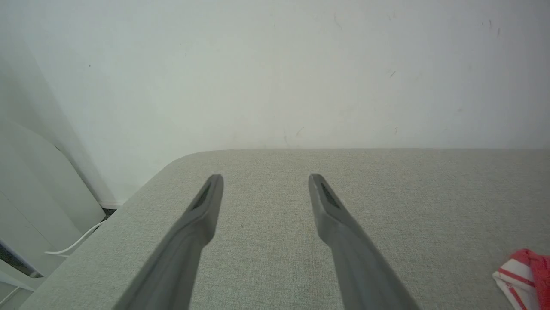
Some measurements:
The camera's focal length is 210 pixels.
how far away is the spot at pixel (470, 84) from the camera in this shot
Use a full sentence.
The spot at pixel (470, 84) sits 39.8 centimeters from the camera.
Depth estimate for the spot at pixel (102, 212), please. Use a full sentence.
The distance between the lens and the spot at pixel (102, 212) is 76.7 centimeters.
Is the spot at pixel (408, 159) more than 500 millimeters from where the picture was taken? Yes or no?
no
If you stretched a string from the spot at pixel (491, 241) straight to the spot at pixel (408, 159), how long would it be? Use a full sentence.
The spot at pixel (491, 241) and the spot at pixel (408, 159) are 16.5 centimeters apart.
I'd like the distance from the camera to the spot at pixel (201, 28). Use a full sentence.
The estimated depth of the spot at pixel (201, 28) from the camera is 42.2 centimeters.
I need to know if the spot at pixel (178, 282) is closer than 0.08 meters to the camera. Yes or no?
yes
